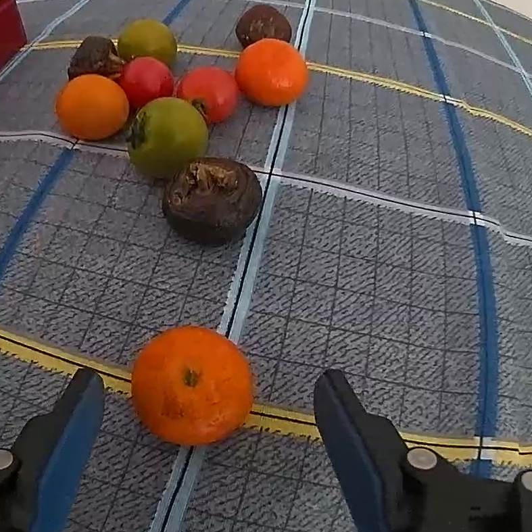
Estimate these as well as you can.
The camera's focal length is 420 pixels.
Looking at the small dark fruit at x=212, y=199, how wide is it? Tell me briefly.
Measured across, the small dark fruit at x=212, y=199 comes to 3.8cm.
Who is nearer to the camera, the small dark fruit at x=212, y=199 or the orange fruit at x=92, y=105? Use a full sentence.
Between the small dark fruit at x=212, y=199 and the orange fruit at x=92, y=105, the lens is nearest to the small dark fruit.
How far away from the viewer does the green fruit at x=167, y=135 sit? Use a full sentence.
The green fruit at x=167, y=135 lies at roughly 16.6cm from the camera.
